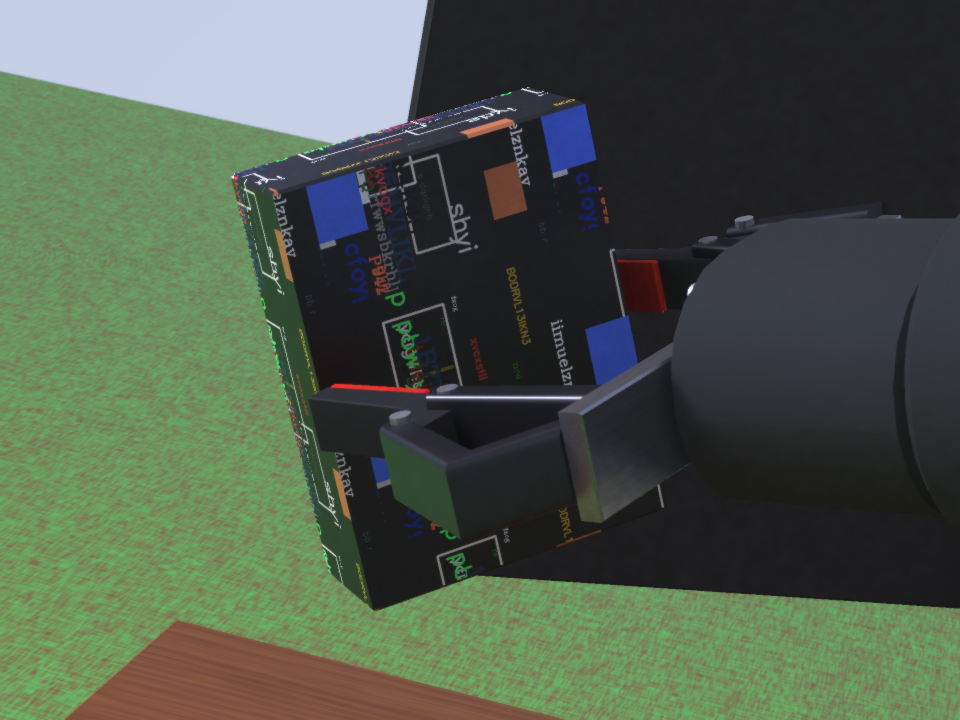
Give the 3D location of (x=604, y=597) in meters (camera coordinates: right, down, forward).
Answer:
(0.149, 0.283, 3.089)

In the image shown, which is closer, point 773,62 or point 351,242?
point 351,242

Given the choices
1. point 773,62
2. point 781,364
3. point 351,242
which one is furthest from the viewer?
point 773,62

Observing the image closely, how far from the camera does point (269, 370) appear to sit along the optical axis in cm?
379.3

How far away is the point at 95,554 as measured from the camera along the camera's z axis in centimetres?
293.1

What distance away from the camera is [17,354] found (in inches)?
143.58

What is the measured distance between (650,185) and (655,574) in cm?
13.2

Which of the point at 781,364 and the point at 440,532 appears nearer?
the point at 781,364

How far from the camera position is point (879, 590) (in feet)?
2.889

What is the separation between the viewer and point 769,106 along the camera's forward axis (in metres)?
0.818

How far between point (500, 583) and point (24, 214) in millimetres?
1703

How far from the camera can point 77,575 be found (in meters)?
2.857

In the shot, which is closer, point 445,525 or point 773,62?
point 445,525

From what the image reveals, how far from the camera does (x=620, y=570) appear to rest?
852 mm

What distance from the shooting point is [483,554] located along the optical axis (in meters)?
0.593

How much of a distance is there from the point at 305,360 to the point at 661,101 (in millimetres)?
265

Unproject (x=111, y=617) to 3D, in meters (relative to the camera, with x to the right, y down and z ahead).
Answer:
(-0.392, 0.274, 2.756)

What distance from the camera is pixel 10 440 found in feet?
10.734

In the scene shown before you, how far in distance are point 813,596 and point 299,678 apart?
11.49 inches

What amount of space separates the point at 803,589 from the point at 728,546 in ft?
0.109

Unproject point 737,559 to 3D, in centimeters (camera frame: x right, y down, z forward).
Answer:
(8.6, 6.6, 86.2)

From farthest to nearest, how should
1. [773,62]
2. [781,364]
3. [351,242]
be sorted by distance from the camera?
[773,62] → [351,242] → [781,364]

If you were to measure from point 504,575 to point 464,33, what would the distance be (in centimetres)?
17.9
